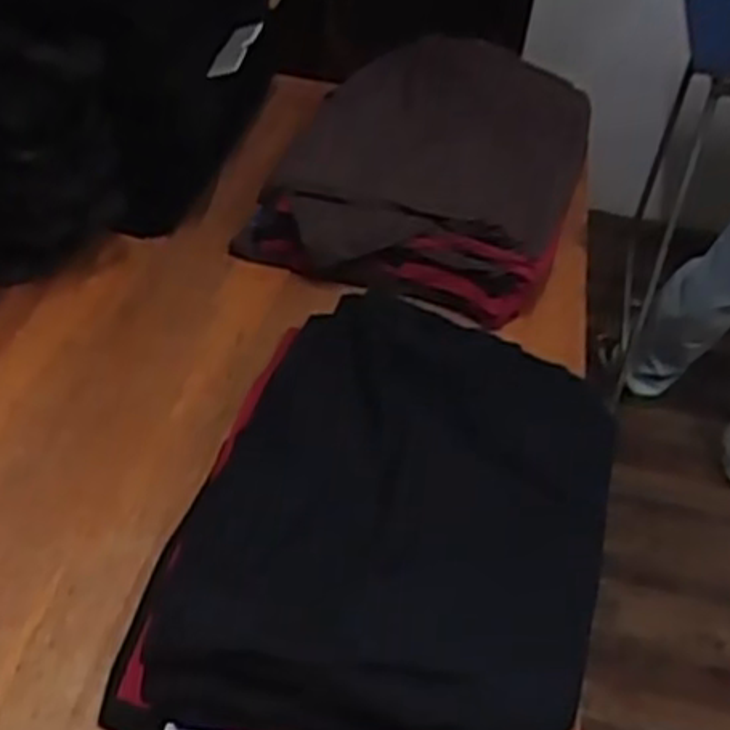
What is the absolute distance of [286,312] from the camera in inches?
47.88

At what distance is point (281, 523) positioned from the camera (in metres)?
0.903

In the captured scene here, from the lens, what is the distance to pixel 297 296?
1.243 m

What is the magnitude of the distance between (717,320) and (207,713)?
68.66 inches

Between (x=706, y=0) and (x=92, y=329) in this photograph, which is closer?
(x=92, y=329)

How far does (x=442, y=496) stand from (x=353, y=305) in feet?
0.935

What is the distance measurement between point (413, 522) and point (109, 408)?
0.347 metres

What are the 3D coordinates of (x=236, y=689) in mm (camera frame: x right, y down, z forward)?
(-99, 251, 751)

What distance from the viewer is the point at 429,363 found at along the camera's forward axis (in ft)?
3.517

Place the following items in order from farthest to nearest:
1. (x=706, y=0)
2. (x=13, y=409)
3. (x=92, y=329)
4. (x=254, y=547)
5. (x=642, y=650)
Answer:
(x=706, y=0) → (x=642, y=650) → (x=92, y=329) → (x=13, y=409) → (x=254, y=547)

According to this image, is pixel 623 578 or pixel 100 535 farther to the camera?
pixel 623 578

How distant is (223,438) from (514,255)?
1.510 feet

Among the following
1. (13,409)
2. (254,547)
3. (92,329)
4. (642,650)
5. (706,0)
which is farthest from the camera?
(706,0)

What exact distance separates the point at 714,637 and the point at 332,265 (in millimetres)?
1178

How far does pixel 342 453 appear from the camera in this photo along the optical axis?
3.177ft

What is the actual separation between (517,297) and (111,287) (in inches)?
19.80

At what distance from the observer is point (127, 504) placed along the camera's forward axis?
3.110ft

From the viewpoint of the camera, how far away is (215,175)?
1297 mm

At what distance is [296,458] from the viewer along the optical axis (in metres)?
0.954

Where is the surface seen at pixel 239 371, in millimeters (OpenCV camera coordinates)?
(-143, 7, 1135)

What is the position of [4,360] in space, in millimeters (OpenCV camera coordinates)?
(-382, -5, 1040)

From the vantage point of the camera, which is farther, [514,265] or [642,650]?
[642,650]

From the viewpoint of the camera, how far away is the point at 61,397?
40.16 inches
